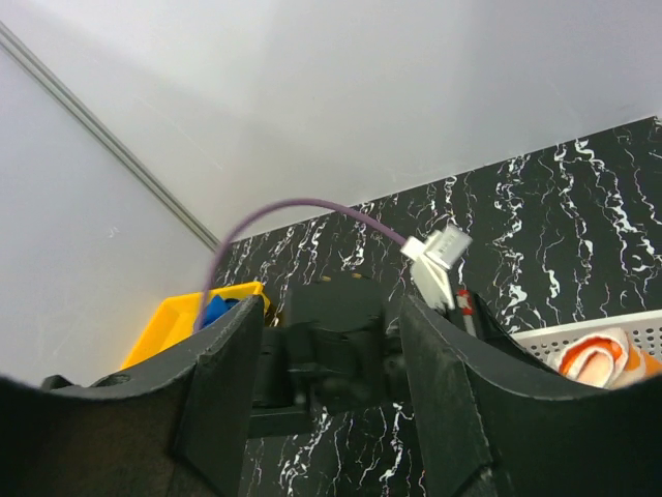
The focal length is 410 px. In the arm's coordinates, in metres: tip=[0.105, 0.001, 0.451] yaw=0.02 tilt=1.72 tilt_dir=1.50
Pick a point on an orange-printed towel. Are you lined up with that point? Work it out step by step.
Orange-printed towel: at (603, 359)
Where the gripper would land, going straight down: below the picture
Gap right in the picture ≈ 0.100 m
Gap up in the picture ≈ 0.082 m
Picture right, in the arm's axes = (cos(yaw), sin(yaw)) = (cos(0.02), sin(0.02)) = (1.000, 0.020)
Picture up, in the arm's axes = (-sin(yaw), cos(yaw)) = (-0.020, 1.000)
Move = gap right × picture right + gap up × picture up = 0.100 × (1.000, 0.020) + 0.082 × (-0.020, 1.000) = (0.098, 0.084) m
New position = tip + move = (0.105, 0.001) + (0.098, 0.084) = (0.203, 0.085) m
Length of the move = √(0.098² + 0.084²) = 0.129 m
Lined up (within 0.02 m)? 0.129 ≥ 0.02, so no
